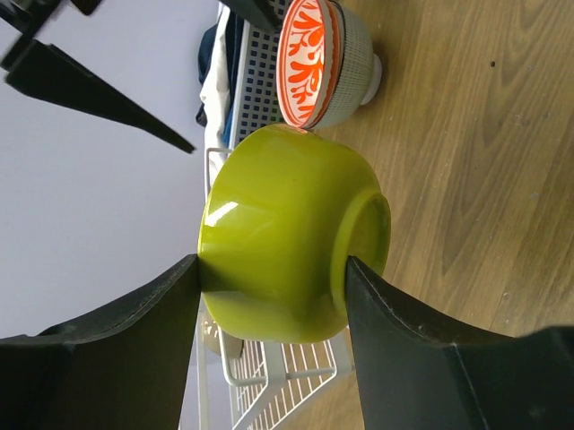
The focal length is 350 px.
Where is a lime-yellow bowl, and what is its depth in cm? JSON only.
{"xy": [296, 205], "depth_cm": 13.0}
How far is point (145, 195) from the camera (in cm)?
69.3
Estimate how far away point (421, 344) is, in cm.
6.1
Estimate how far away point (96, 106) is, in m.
0.155
